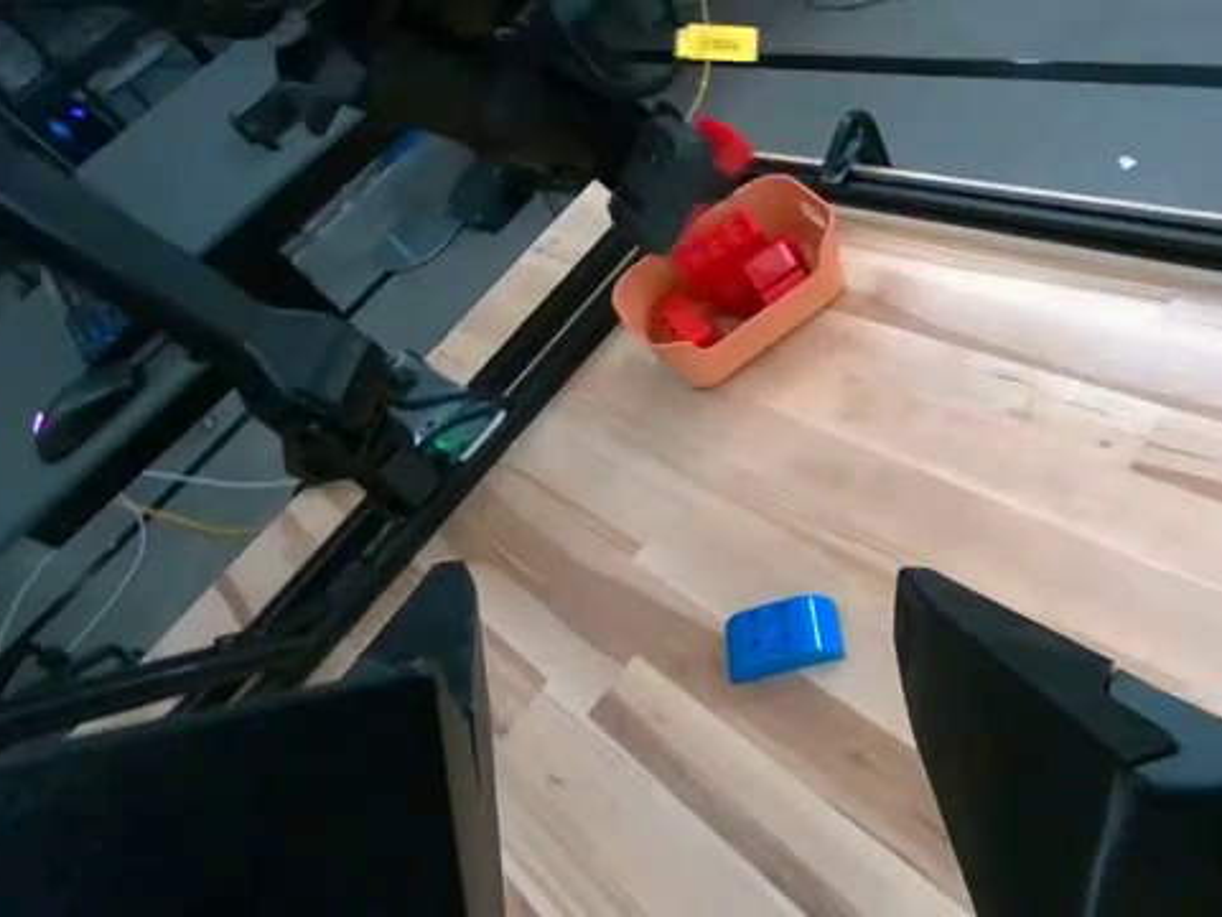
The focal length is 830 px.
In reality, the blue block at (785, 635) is 3.6 centimetres wide.
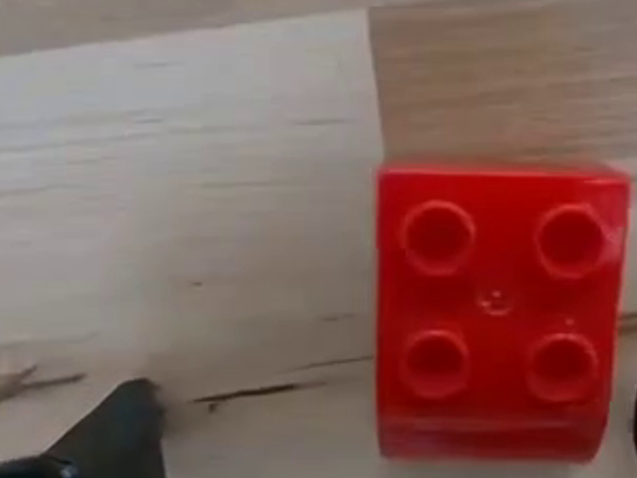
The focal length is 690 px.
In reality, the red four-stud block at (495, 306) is 3.2 centimetres wide.
